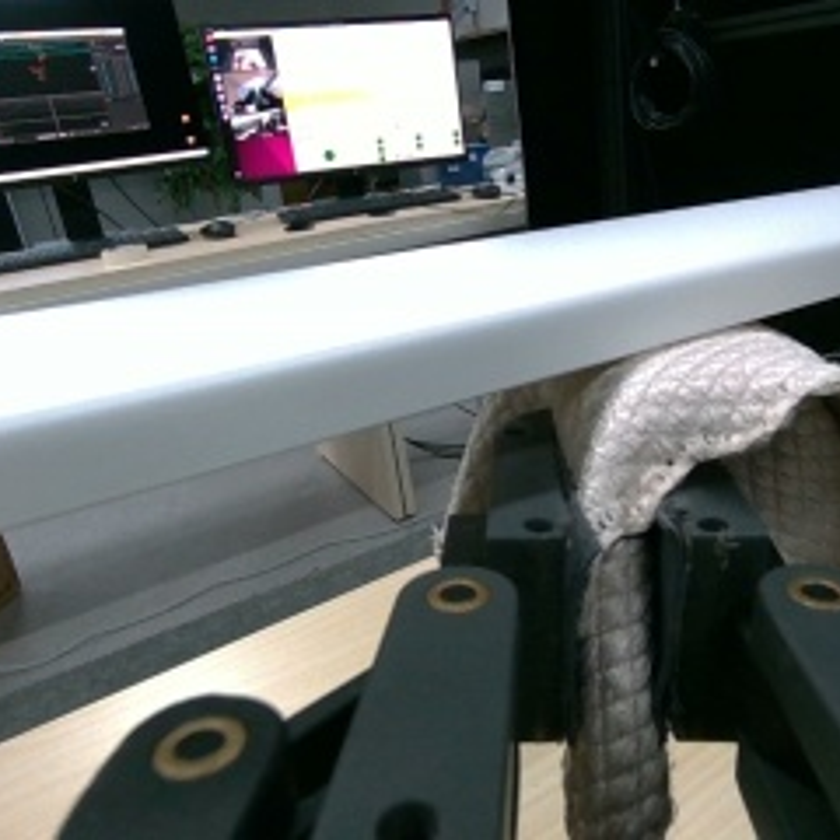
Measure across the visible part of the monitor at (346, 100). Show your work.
Actual size ≈ 58.9 cm
Endpoints: (217, 107), (455, 96)
Size in the image = √((455 - 217)² + (107 - 96)²) = 238 px
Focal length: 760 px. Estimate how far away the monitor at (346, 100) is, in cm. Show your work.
Depth = focal length · actual size / size in the image = 760 · 58.9 / 238 = 188.1 cm
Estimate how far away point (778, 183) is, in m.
1.33
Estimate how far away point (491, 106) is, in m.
5.15
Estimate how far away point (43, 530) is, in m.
2.10
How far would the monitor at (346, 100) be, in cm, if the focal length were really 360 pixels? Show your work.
Depth = focal length · actual size / size in the image = 360 · 58.9 / 238 = 89.1 cm
